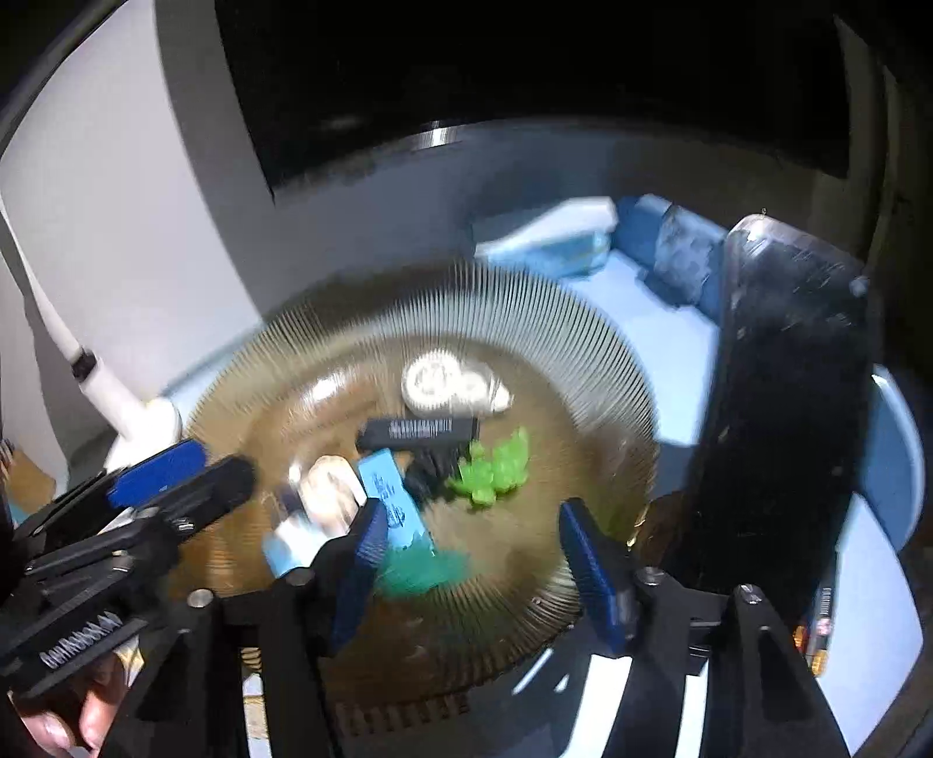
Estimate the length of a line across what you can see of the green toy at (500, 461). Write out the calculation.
Physical size ≈ 5.3 cm
Endpoints: (454, 493), (529, 442)
Apparent size = √((529 - 454)² + (493 - 442)²) = 91 px
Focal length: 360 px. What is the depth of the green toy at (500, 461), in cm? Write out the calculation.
Depth = focal length · physical size / apparent size = 360 · 5.3 / 91 = 21.0 cm
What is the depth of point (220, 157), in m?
0.207
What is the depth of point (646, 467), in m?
0.134
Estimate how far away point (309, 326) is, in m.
0.251
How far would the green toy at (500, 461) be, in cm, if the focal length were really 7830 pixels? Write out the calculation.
Depth = focal length · physical size / apparent size = 7830 · 5.3 / 91 = 456.0 cm
